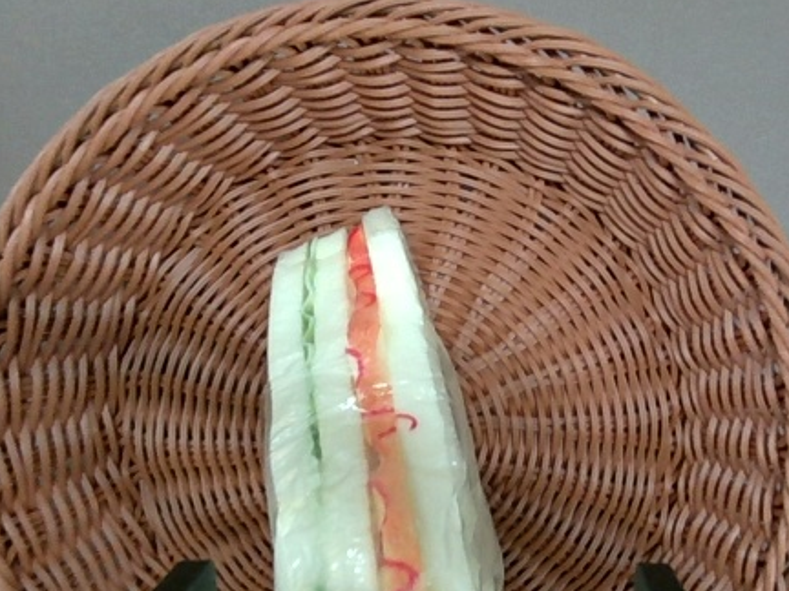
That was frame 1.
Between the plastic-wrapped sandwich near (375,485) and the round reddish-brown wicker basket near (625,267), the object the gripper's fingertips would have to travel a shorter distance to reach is the plastic-wrapped sandwich.
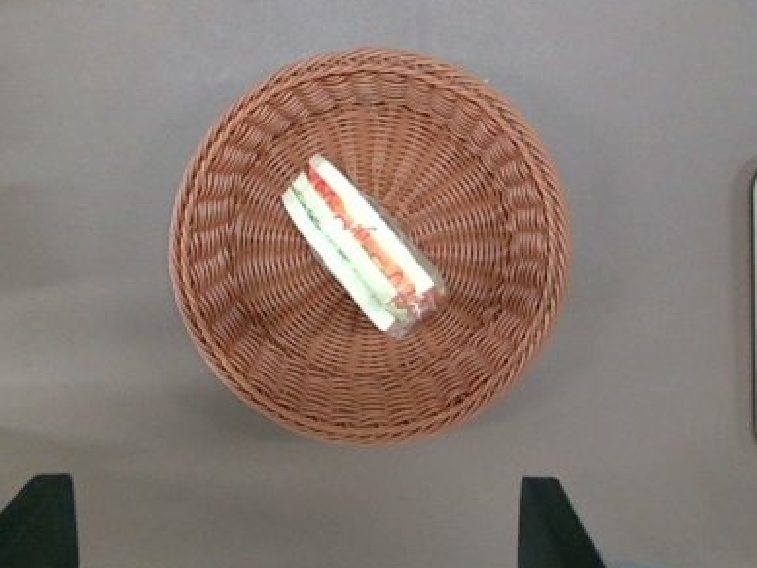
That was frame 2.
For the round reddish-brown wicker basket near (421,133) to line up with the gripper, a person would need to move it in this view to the left.
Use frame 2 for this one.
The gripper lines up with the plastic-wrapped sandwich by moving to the right.
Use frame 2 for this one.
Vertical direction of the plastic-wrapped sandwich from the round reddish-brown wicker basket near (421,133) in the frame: down
